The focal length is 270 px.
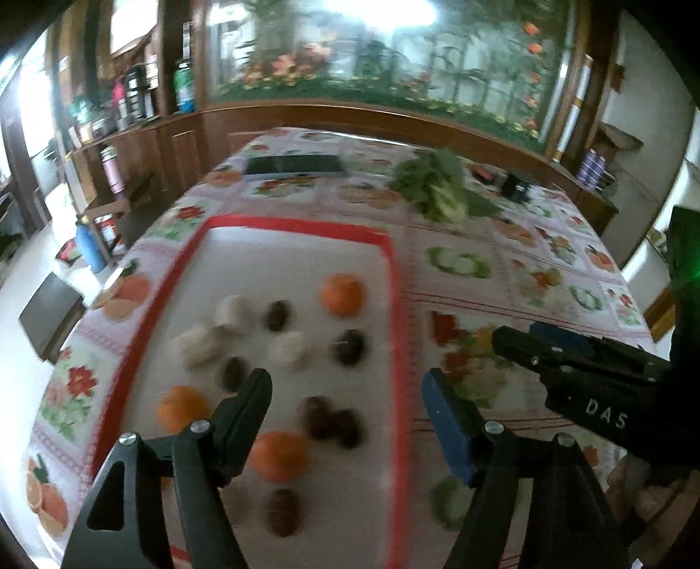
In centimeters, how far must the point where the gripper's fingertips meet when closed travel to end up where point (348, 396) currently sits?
6.0

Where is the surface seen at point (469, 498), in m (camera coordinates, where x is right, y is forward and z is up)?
(0.087, 0.137, -0.139)

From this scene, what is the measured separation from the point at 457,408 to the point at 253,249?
0.795 ft

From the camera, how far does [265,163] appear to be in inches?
15.10

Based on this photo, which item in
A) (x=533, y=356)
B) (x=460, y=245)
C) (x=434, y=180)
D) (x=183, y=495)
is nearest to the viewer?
(x=183, y=495)

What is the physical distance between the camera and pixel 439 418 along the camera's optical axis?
8.9cm

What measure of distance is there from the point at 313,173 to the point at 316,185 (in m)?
0.03

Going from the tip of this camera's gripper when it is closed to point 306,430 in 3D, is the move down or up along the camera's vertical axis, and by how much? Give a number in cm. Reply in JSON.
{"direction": "down", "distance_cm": 4.5}

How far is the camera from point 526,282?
283mm

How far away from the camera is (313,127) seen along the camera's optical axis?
1010 mm

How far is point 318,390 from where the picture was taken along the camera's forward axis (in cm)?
18.1

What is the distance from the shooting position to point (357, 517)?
12.7 cm

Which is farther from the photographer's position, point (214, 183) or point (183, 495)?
point (214, 183)

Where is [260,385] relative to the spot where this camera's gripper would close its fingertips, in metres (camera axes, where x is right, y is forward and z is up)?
(-0.033, -0.032, 0.001)

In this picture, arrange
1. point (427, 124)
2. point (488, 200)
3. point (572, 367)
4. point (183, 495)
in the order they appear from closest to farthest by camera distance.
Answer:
1. point (183, 495)
2. point (572, 367)
3. point (488, 200)
4. point (427, 124)

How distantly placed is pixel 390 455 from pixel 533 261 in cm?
33.1

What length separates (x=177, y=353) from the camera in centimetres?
16.1

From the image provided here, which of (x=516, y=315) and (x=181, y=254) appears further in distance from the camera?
(x=516, y=315)

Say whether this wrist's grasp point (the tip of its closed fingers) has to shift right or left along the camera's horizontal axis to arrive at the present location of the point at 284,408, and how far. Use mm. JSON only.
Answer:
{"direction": "left", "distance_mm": 42}

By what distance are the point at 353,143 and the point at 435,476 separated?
1.854ft

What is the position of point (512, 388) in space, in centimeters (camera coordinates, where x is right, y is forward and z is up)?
(14.5, 19.5, -7.7)

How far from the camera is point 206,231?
253mm

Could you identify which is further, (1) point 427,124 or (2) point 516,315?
(1) point 427,124

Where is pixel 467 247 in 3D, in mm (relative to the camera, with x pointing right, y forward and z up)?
(151, 307, 67)

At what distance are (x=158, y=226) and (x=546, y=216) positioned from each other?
2.207 feet

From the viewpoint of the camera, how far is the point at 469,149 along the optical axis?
3.326ft

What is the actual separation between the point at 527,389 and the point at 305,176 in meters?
0.40
